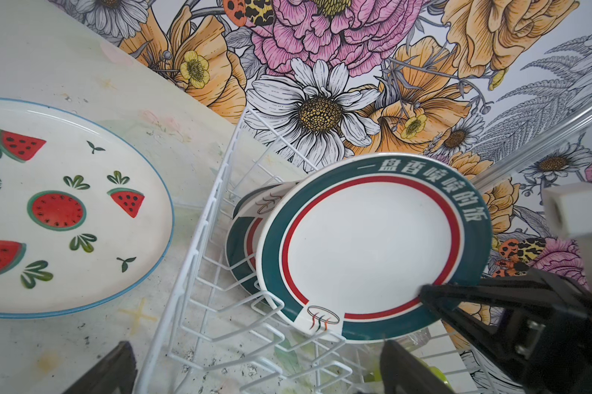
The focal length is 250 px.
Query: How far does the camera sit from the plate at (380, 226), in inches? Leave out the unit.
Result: 8.2
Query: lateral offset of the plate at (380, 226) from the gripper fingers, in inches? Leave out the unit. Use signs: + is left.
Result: -4.1
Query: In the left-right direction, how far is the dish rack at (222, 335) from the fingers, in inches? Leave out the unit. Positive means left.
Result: +1.4
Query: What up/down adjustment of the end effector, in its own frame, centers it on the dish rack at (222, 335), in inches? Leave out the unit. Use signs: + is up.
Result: -5.2
